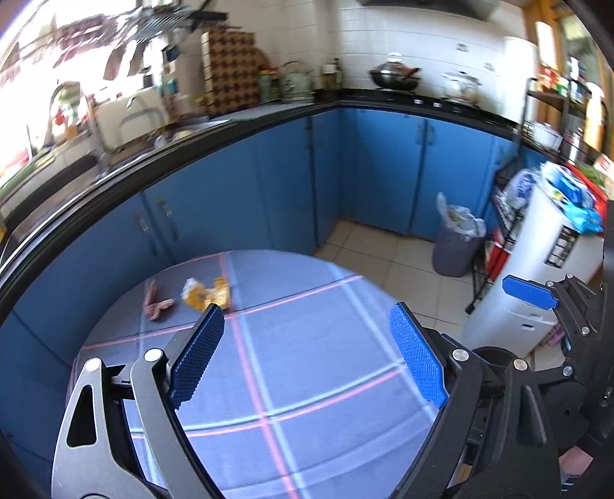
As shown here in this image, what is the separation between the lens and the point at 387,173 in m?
1.213

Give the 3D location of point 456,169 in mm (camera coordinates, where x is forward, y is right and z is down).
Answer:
(1002, 775, -399)

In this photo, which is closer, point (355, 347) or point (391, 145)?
point (355, 347)

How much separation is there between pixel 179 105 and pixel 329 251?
1.090 metres

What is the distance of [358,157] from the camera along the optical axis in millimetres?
1241

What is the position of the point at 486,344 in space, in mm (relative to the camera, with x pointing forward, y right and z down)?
(674, 715, 389)

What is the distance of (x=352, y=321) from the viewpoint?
309mm

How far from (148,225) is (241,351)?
0.333 m

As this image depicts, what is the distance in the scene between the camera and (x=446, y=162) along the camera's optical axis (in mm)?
1007

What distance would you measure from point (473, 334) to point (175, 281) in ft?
3.391

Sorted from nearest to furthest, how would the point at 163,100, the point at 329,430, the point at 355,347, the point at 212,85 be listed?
the point at 329,430
the point at 355,347
the point at 163,100
the point at 212,85

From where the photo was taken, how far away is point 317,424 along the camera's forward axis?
0.669 feet

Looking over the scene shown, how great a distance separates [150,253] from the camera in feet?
1.425

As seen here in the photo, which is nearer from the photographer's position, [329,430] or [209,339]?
[209,339]

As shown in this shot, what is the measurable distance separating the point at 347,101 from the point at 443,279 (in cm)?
108.2

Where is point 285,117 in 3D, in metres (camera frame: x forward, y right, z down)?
(0.744, -0.074, -0.454)

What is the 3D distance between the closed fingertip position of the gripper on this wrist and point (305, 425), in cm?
17.6

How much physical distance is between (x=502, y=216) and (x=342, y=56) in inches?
58.65

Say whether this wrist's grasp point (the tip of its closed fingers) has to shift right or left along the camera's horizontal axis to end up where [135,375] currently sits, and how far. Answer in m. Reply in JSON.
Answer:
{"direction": "left", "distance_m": 0.057}

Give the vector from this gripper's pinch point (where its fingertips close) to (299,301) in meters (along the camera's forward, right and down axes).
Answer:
(0.210, -0.010, 0.046)

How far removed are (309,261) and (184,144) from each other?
390 millimetres

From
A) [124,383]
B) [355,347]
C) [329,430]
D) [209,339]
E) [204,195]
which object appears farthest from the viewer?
[204,195]

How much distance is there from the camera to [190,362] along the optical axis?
7.5cm

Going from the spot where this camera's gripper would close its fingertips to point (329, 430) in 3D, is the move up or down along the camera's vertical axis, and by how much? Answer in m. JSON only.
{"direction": "down", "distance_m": 0.163}

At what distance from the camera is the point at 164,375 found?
63 millimetres

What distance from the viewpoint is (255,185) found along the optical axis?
716 mm

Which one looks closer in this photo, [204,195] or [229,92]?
[204,195]
